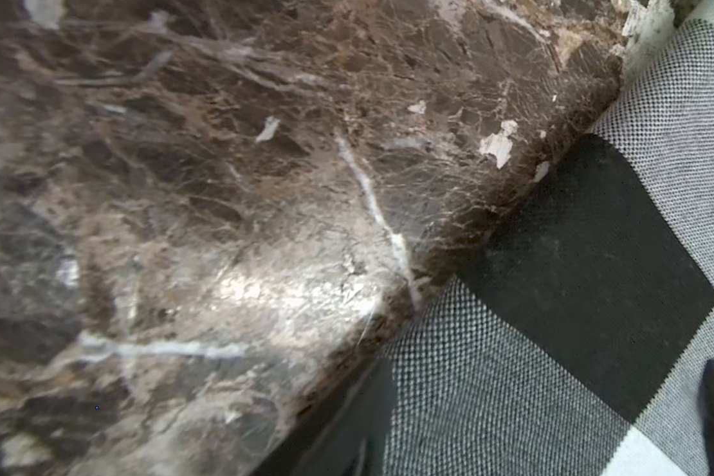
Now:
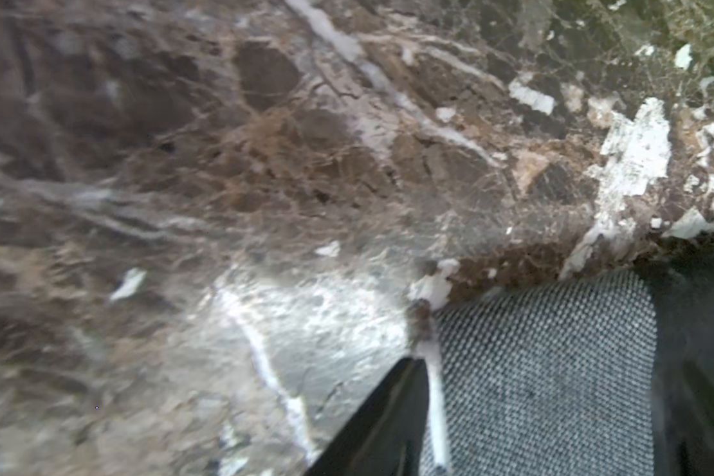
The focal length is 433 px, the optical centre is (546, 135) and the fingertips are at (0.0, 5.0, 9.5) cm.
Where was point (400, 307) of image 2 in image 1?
[474, 159]
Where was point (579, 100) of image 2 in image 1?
out of view
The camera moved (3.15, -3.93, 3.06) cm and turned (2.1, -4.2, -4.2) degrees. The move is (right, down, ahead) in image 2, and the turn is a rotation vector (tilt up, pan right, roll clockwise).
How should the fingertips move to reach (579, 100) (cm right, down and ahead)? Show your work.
Match in image 1: out of view, so can't triangulate
Depth by eye ≈ 16.0 cm
Right of the camera = (x - centre x) × depth / focal length = (579 - 546) × 16.0 / 433 = 1.2 cm
Down from the camera = (y - centre y) × depth / focal length = (100 - 135) × 16.0 / 433 = -1.3 cm
From the fingertips = (right, down, depth) - fingertips = (1.2, -1.3, 16.0) - (0.0, 5.0, 9.5) = (1.2, -6.3, 6.5) cm
If I closed now, would that point be between the fingertips? no
